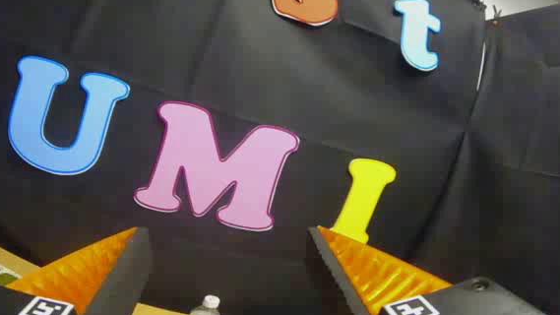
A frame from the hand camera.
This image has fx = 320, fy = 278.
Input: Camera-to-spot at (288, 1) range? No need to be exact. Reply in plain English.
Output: The spot at (288, 1) has a depth from the camera of 81cm.
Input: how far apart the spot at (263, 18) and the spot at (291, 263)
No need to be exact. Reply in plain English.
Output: Straight-line distance, the spot at (263, 18) to the spot at (291, 263): 77cm.
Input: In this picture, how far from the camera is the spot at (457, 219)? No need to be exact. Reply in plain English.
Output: From the viewpoint of this photo, the spot at (457, 219) is 93cm away.
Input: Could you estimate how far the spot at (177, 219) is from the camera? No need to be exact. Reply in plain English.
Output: In camera coordinates, the spot at (177, 219) has a depth of 76cm.
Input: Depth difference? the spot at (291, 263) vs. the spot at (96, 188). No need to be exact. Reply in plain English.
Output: Relative to the camera, the spot at (291, 263) is deeper than the spot at (96, 188) by 13cm.
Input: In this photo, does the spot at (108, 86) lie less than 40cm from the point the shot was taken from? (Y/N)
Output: N.
